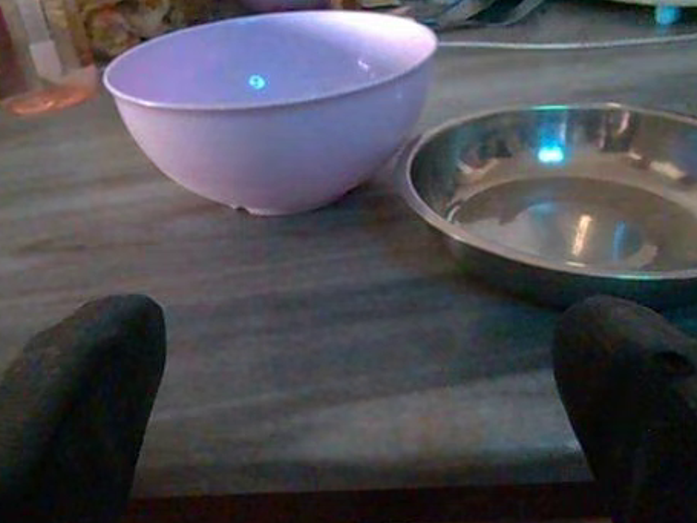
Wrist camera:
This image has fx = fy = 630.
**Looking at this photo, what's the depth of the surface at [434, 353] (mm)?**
Around 217mm.

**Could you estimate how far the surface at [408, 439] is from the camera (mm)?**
Around 187mm.

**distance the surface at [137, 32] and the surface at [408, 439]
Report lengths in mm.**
Around 483mm.

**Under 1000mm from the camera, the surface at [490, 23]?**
Yes.

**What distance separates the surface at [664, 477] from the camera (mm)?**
Around 72mm.

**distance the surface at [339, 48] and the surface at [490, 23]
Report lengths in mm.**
Around 306mm.

